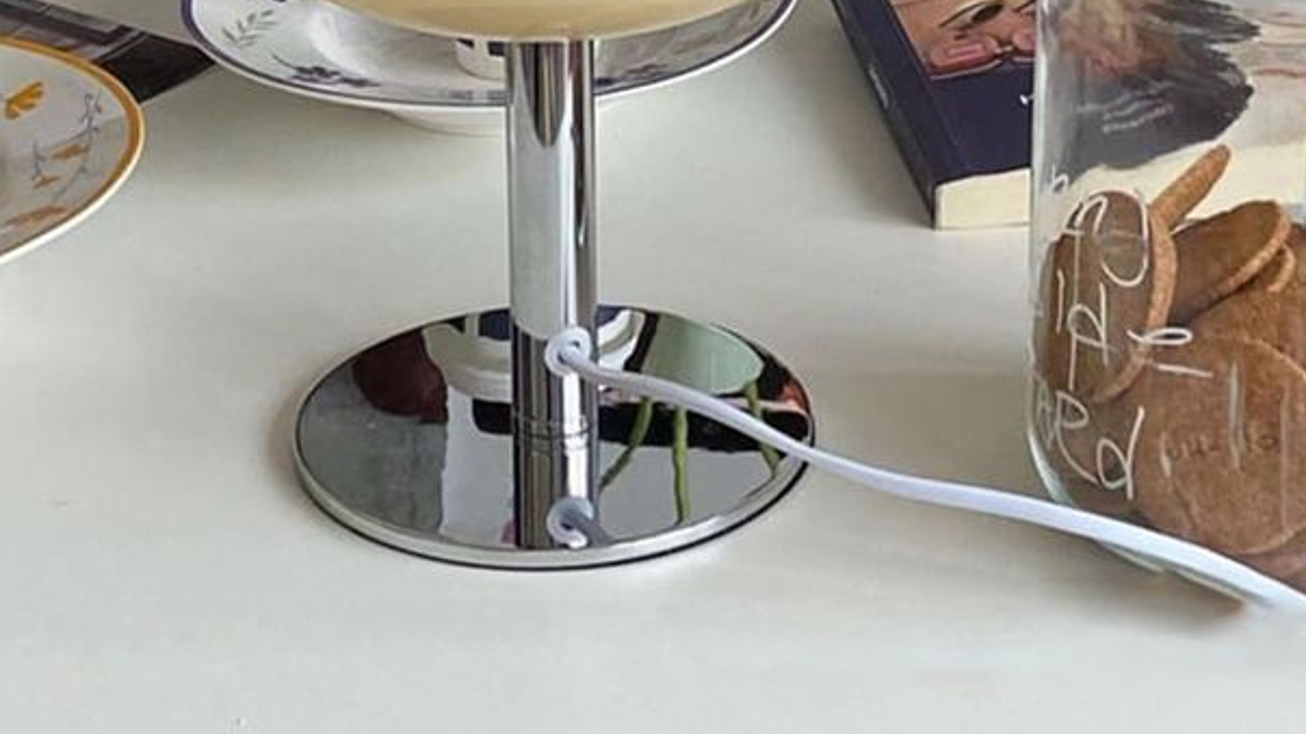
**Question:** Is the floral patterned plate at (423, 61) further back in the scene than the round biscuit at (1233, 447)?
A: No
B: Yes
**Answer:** B

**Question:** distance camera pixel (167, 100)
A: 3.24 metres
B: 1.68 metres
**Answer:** B

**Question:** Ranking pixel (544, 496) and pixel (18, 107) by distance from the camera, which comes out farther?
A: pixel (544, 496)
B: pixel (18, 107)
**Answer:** B

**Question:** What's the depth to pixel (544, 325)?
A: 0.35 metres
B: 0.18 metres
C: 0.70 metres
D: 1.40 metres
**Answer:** D

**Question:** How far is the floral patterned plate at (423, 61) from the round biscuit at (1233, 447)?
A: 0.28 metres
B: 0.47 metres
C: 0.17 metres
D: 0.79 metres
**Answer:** B

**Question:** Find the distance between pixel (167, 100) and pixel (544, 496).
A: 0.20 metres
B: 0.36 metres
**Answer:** B

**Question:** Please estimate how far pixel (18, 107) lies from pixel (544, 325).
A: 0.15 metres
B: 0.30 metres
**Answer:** B

